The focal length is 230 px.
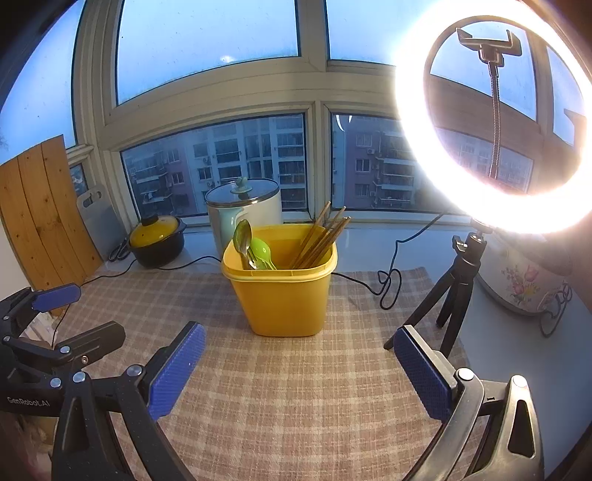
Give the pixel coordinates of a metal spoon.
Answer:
[243, 237]

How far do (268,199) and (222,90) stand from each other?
310mm

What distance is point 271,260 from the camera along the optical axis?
0.368 metres

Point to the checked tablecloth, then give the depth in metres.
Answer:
(296, 389), 0.268 metres

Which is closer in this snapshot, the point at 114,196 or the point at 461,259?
the point at 461,259

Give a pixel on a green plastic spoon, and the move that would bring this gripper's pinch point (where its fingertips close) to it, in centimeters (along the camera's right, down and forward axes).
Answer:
[261, 249], offset (-5.5, -4.9, 20.9)

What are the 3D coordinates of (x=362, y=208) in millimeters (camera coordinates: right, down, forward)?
(196, -146, 653)

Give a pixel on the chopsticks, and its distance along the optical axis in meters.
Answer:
(320,237), 0.319 meters

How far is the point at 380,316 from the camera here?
1.184 feet

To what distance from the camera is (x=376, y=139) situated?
527 mm

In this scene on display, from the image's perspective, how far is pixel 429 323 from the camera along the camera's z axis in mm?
333

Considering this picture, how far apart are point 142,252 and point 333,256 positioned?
0.461 m

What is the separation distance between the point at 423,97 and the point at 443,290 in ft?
0.735

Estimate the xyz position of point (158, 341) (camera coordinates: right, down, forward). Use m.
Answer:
(-0.244, 0.147, 0.328)

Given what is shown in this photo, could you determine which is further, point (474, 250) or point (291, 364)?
point (291, 364)

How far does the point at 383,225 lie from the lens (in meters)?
0.626

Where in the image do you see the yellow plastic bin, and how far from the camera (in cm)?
(283, 285), 25.9 cm

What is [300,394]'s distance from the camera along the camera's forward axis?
10.28 inches

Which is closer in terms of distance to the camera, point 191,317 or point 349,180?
point 191,317

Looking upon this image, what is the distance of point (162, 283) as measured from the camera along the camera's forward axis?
455 mm

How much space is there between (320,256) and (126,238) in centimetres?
71.3

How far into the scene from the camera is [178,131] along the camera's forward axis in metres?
0.508
